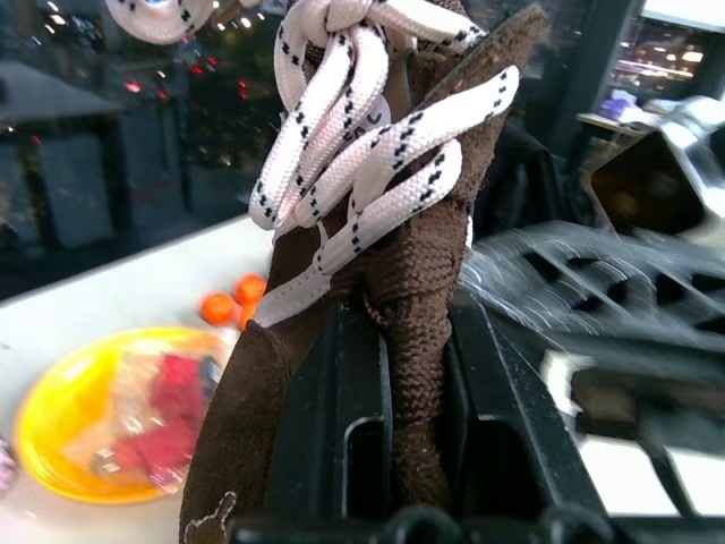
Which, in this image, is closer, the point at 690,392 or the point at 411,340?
the point at 411,340

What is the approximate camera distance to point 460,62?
0.075 metres

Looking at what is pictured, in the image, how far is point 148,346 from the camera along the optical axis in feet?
1.440

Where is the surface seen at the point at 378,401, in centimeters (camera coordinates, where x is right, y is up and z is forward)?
(0.2, -1.8, 6.1)

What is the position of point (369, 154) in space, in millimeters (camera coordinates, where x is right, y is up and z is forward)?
(2, 20, 76)

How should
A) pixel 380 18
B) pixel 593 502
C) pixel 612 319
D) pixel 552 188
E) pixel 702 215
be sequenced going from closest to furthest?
pixel 593 502, pixel 380 18, pixel 612 319, pixel 702 215, pixel 552 188

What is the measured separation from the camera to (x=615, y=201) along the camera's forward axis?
0.518 feet

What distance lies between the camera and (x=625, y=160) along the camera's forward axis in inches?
5.98

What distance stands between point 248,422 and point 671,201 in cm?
14.3

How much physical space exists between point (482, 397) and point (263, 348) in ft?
0.208

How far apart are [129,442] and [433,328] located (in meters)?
0.370

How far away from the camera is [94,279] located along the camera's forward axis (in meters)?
0.573

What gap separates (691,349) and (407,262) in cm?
7.5

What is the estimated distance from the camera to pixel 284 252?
0.372 ft

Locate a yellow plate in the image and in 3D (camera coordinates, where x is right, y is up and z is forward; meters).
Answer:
[68, 408], at (-0.253, -0.119, 0.384)

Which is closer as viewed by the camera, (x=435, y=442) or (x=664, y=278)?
(x=435, y=442)

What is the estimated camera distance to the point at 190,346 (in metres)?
0.443

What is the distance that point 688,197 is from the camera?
13.8 centimetres
